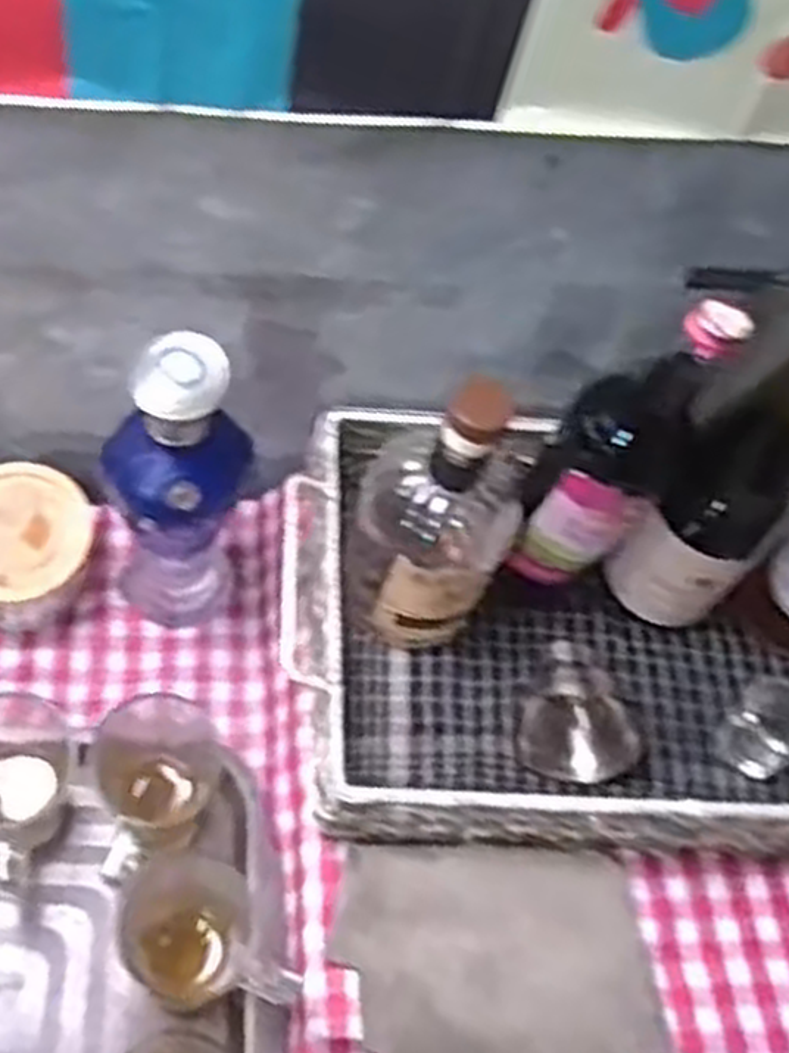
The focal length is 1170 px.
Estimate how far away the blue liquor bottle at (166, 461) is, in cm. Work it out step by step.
Edges: (201, 332), (152, 621)
Physical size ≈ 18.0 cm
Size in the image = √((201 − 152)² + (621 − 332)²) = 293 px
Depth = focal length × physical size / size in the image = 1170 × 18.0 / 293 = 71.9 cm
